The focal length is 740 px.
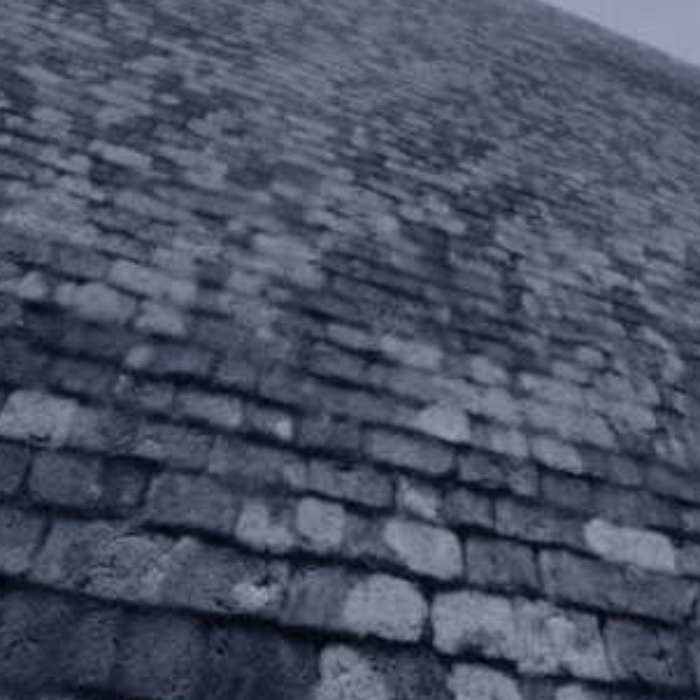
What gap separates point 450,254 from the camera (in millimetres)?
5028

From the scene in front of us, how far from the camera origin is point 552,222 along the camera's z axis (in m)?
5.74

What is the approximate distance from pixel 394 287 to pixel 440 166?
156 centimetres

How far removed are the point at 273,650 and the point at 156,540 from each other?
2.03 feet

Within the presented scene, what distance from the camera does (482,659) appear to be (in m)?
3.40

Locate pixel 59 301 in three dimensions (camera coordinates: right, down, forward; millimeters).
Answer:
(-1393, -267, 3754)

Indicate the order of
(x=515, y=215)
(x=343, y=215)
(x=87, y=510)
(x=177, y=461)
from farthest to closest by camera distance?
(x=515, y=215) → (x=343, y=215) → (x=177, y=461) → (x=87, y=510)

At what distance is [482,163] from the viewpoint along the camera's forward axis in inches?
234

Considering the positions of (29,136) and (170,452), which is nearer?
(170,452)

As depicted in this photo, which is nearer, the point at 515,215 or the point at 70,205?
the point at 70,205

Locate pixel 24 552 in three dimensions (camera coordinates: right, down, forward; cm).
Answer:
(-118, 71, 305)

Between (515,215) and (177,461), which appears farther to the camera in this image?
(515,215)

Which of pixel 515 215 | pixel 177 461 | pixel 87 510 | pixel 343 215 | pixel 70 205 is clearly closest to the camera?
pixel 87 510

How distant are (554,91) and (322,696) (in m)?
6.46

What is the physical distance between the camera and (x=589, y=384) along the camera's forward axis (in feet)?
15.4

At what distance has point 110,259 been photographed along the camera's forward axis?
4015mm

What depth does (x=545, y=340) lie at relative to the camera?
4814mm

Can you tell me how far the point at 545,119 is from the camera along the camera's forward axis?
22.8 ft

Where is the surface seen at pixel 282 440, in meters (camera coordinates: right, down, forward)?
(-0.30, 0.40, 3.71)

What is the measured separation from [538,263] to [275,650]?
3243mm

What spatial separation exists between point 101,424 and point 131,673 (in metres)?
1.00

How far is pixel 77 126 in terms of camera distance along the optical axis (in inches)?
179

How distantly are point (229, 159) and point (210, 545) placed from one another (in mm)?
2567
